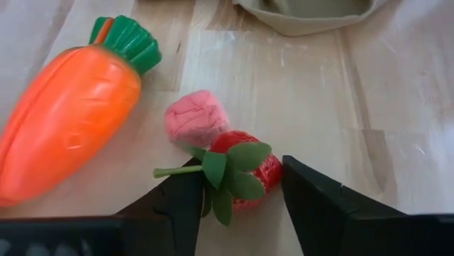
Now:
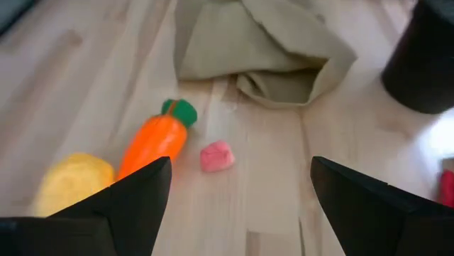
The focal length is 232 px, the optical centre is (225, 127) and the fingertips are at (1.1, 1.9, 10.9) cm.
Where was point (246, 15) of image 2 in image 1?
out of view
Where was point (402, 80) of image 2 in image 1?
out of view
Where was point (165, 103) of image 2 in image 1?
[96, 25]
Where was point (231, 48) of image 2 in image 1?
out of view
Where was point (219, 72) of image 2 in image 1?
out of view
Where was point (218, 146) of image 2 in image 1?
[198, 99]
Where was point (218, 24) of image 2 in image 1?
out of view
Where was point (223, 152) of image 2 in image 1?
[207, 110]
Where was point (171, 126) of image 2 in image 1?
[102, 68]
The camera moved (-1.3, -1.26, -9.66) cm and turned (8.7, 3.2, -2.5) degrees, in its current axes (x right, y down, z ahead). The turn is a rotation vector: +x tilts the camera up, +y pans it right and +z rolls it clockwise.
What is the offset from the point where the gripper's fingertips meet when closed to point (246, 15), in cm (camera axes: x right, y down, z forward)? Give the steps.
In image 1: out of view, so can't triangulate
Depth by eye ≈ 27.4 cm
Right of the camera ≈ 2.5 cm
Down from the camera ≈ -13.4 cm
Offset = (right, down, depth) - fingertips = (2.5, -13.4, 27.4) - (1.1, 1.9, 10.9) = (1.4, -15.3, 16.5) cm
If I closed now, would that point be between the fingertips? no
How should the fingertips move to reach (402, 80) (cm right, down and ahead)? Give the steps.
In image 1: out of view, so can't triangulate
Depth by eye ≈ 25.0 cm
Right of the camera ≈ 19.3 cm
Down from the camera ≈ -5.2 cm
Offset = (right, down, depth) - fingertips = (19.3, -5.2, 25.0) - (1.1, 1.9, 10.9) = (18.2, -7.1, 14.1) cm
If I closed now, would that point be between the fingertips? no
